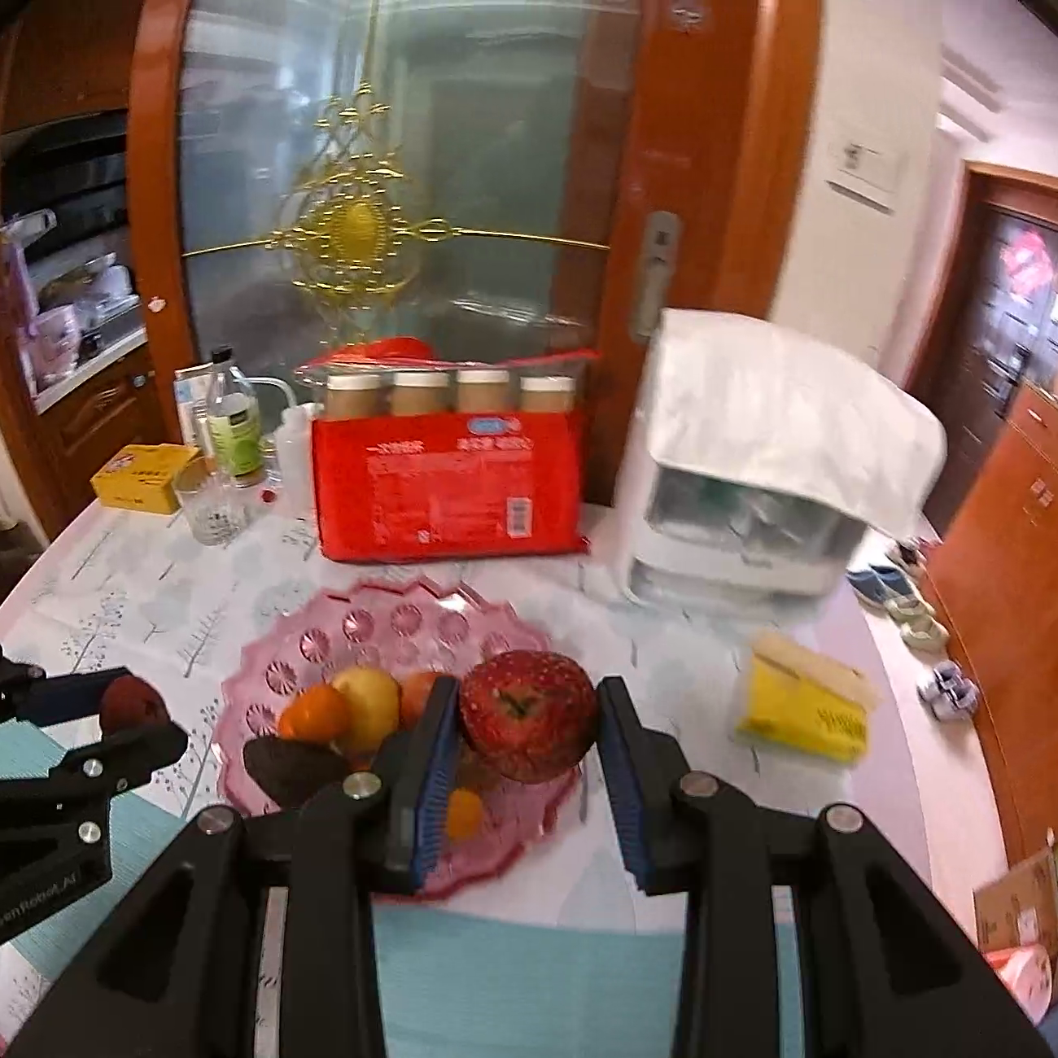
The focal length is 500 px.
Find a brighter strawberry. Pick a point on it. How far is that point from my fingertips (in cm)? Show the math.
Where the fingertips would meet: pixel (531, 697), depth ≈ 12.9 cm
Brighter strawberry: pixel (528, 714), depth ≈ 10.2 cm
Forward = object depth - fingertip depth = 10.2 - 12.9 = -2.7 cm
Right of the fingertips ≈ -0.1 cm
Down from the fingertips ≈ -0.4 cm
Straight-line distance = √(forward² + right² + down²) = √((-2.7)² + (-0.1)² + (-0.4)²) = 2.7 cm
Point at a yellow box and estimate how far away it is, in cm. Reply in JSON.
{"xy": [144, 478], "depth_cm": 53.7}
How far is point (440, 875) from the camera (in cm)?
26.1
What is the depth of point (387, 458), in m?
0.466
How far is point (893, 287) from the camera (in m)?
0.392
